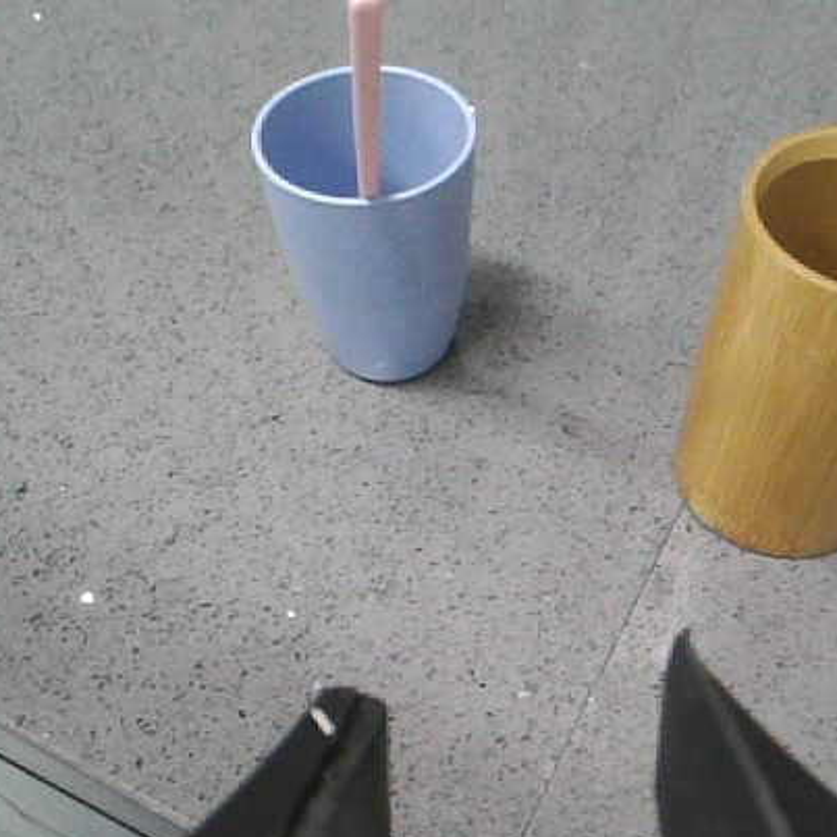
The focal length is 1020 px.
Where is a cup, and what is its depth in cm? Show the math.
Position in the image: (376, 264)
Edge pixels: (277, 224), (468, 224)
Span in the image = 468 - 277 = 191 px
Physical span ≈ 6.8 cm
Distance = focal length × physical span / span in the image = 1020 × 6.8 / 191 = 36.3 cm
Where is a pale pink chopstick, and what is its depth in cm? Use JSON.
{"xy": [364, 82], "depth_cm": 28.4}
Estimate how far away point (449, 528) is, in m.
0.389
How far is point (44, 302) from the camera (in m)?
0.458
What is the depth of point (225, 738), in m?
0.340
